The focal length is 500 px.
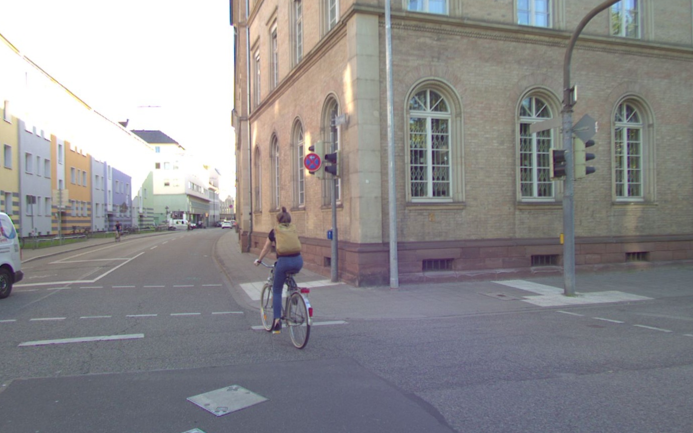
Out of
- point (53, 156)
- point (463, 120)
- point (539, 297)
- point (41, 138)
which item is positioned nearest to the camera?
point (539, 297)

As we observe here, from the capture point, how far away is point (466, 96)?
39.3 feet

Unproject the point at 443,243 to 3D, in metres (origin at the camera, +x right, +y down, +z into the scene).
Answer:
(2.19, 0.58, 11.64)

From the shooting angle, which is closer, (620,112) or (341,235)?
(341,235)

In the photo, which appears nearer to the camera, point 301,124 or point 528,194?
point 528,194

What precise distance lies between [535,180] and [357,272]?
5.38 meters

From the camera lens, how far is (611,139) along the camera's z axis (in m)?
13.6

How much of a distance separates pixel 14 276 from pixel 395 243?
8066mm

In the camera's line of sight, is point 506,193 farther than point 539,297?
Yes

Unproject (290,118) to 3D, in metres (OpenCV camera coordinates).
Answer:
(-1.85, -3.10, 16.20)

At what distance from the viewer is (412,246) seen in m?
11.3

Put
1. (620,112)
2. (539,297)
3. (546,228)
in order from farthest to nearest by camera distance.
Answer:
(620,112) > (546,228) > (539,297)

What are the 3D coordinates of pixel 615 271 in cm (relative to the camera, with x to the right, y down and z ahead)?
(682, 135, 1338)

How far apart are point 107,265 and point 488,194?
43.6ft

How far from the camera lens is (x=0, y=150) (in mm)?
27563

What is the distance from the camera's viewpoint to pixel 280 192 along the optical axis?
17449 millimetres

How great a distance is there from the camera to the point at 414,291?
403 inches

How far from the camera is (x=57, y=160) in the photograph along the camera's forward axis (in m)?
37.6

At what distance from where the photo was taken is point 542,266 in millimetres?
12623

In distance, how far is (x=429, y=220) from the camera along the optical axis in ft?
37.9

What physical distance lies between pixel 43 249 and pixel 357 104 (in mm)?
24804

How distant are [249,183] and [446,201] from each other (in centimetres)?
1237

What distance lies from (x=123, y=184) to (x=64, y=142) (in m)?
19.6
